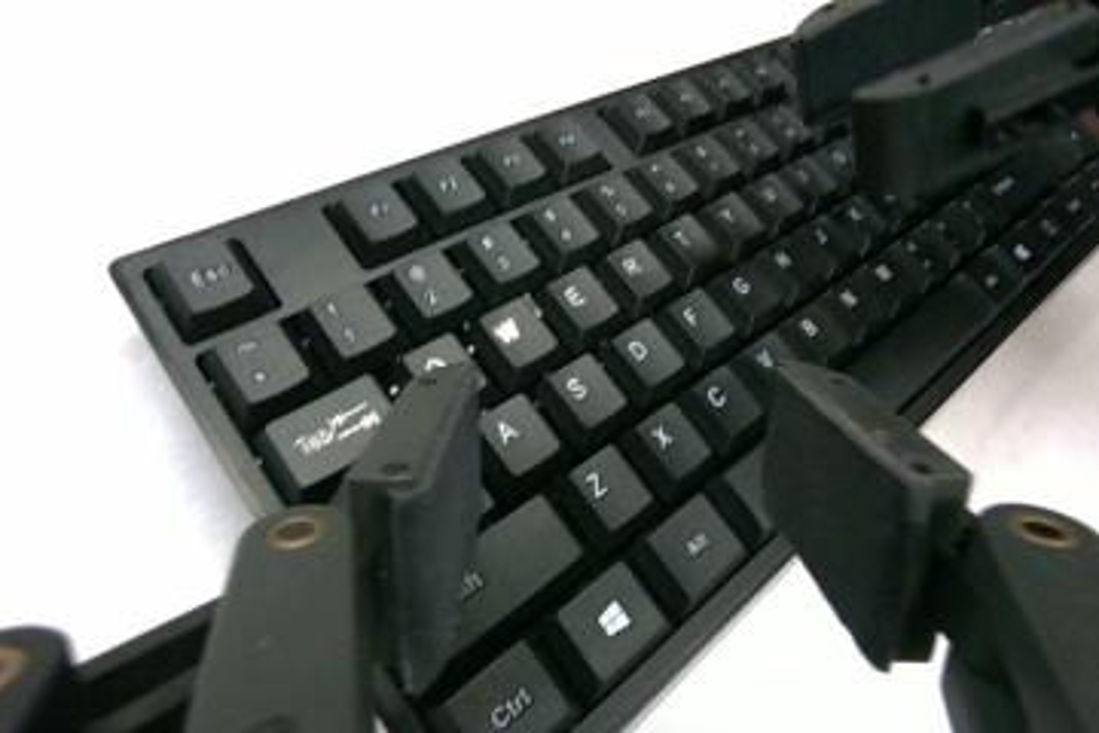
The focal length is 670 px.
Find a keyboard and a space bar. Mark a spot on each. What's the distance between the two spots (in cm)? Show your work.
Keyboard: pixel (636, 248), depth ~ 16.5 cm
Space bar: pixel (920, 346), depth ~ 18.2 cm
Difference in the image plane ~ 8.4 cm
Depth difference = 18.2 - 16.5 = 1.7 cm
Total distance = sqrt(difference in the image plane**2 + depth difference**2) = sqrt(8.4**2 + 1.7**2) = 8.6 cm
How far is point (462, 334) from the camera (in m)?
0.146
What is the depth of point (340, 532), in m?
0.069
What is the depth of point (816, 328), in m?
0.171
